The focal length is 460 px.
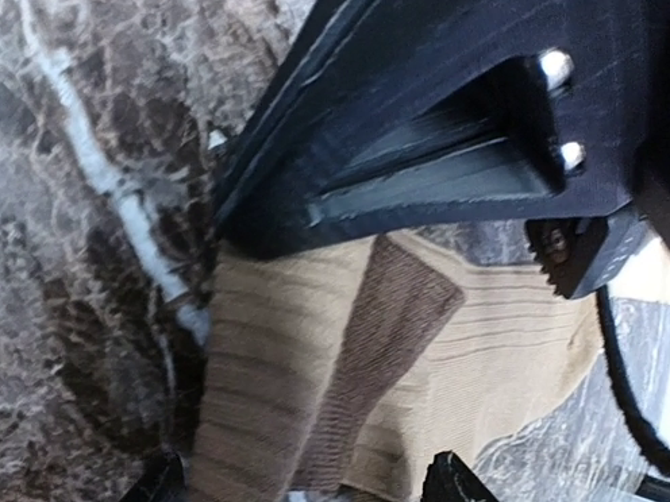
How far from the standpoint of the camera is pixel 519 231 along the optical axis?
183 millimetres

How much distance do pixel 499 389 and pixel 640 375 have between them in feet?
1.058

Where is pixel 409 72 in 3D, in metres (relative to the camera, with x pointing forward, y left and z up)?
(0.055, -0.010, 0.022)

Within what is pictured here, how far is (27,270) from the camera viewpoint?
75 mm

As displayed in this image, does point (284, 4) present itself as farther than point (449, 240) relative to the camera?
No

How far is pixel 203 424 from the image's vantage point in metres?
0.085

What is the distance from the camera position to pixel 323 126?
2.56 inches

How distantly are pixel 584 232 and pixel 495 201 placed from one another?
0.057 m

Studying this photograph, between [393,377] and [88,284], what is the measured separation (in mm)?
74

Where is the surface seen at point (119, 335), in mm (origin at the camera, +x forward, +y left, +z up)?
(87, 44, -17)

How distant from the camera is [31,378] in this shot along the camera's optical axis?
0.076 m

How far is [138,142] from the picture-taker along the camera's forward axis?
0.087 metres

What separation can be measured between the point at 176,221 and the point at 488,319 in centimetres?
12.6

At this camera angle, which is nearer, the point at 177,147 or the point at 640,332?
the point at 177,147

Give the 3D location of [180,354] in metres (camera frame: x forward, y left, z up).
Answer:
(0.096, 0.034, -0.023)

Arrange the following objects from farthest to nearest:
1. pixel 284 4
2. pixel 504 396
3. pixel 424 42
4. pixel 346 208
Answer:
1. pixel 504 396
2. pixel 284 4
3. pixel 346 208
4. pixel 424 42

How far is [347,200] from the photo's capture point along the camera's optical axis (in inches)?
3.33

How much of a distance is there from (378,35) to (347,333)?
0.070m

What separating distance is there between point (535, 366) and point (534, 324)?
0.022m

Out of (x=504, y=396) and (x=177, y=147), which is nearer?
(x=177, y=147)

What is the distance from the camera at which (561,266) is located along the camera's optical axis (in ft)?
0.459

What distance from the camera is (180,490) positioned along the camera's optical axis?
83mm

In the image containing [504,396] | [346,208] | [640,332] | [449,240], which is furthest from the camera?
[640,332]
